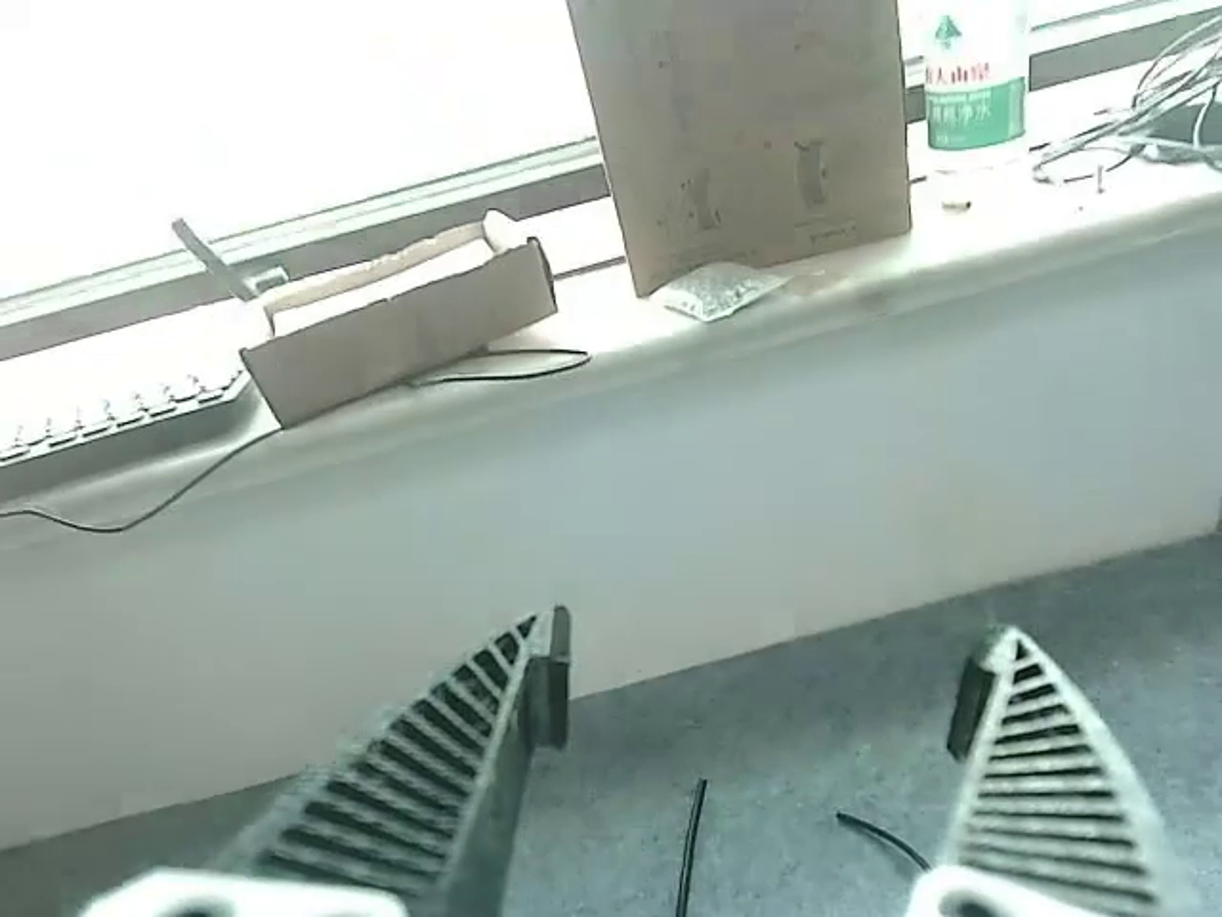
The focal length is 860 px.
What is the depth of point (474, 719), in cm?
10.0
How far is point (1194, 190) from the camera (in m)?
0.482
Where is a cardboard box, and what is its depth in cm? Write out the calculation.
Location: (403, 325)
Edge pixels: (249, 370), (540, 254)
Apparent size = √((540 - 249)² + (370 - 254)²) = 313 px
Actual size ≈ 17.0 cm
Distance from the camera = focal length × actual size / apparent size = 860 × 17.0 / 313 = 46.7 cm
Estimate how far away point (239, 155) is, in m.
0.727
